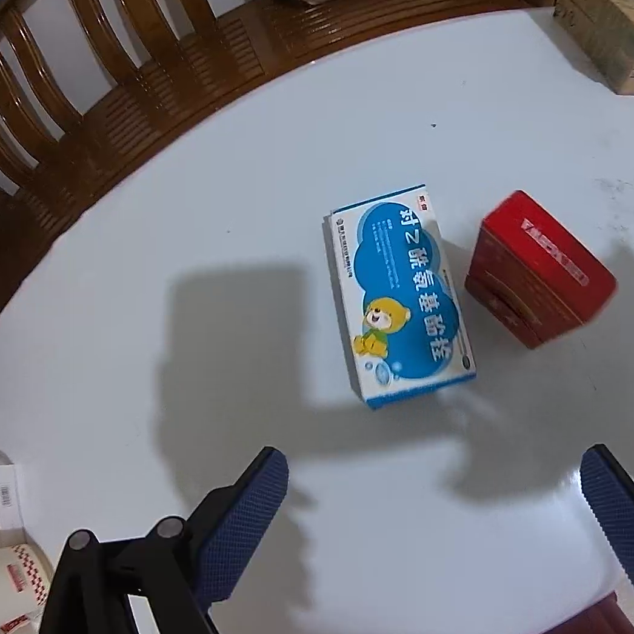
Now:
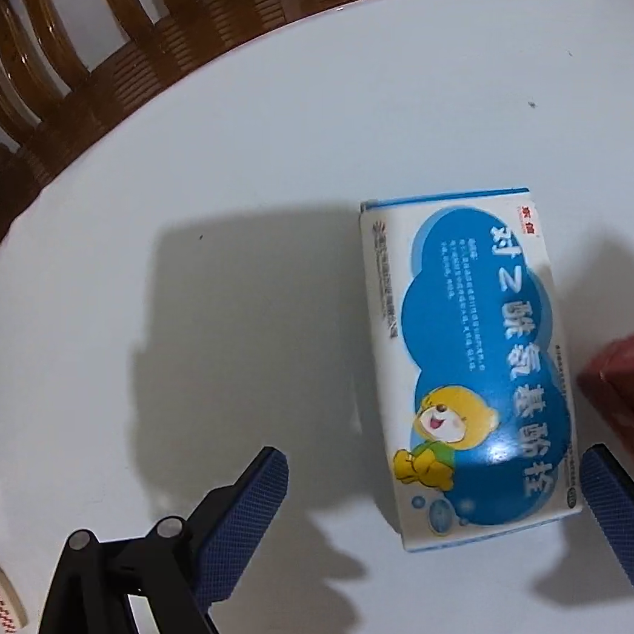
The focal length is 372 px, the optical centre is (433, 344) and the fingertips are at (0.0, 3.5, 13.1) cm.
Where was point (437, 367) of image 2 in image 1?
[373, 289]
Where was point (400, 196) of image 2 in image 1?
[350, 203]
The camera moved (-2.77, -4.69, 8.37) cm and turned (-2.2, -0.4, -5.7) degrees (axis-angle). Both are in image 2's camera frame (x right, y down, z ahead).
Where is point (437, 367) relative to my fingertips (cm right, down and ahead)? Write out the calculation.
In image 1: (373, 289)
Lens distortion: small
Without the rotation = (373, 289) rotated by (2.2, 0.4, 5.7) degrees = (382, 269)
Disparity in y = 269 − 367 = -98 px
Pixels from centre = 269 − 344 = -75 px
Depth = (focal length × move down − pixels from centre × move ahead) / disparity = (372 × (-4.69) − (-75) × 8.37) / (-98) = (-1744.68 − (-627.75)) / (-98) = -1116.93 / (-98) = 11.4 cm
Right of the camera = (x − centre x) × depth / focal length = (437 − 433) × 11.4 / 372 = 0.1 cm
Down from the camera = (y − centre y) × depth / focal length = (367 − 344) × 11.4 / 372 = 0.7 cm
Offset = (right, down, depth) − fingertips = (0.1, 0.7, 11.4) − (0.0, 3.5, 13.1) = (0.1, -2.8, -1.7) cm
Between the fingers? no
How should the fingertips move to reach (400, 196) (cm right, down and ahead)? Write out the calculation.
In image 1: (350, 203)
Lens distortion: too large to triangulate
Depth ≈ 13.9 cm
Right of the camera ≈ -1.3 cm
Down from the camera ≈ -5.9 cm
Offset = (right, down, depth) − fingertips = (-1.3, -5.9, 13.9) − (0.0, 3.5, 13.1) = (-1.3, -9.4, 0.8) cm
Between the fingers? no
